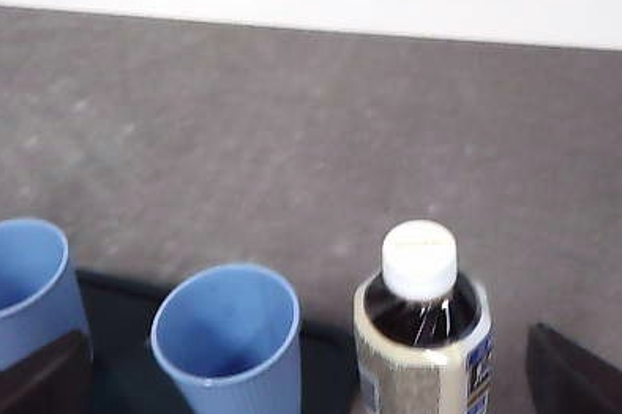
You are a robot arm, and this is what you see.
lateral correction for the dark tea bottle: right
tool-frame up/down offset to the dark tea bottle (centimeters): 11.6 down
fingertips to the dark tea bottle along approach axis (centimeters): 14.6
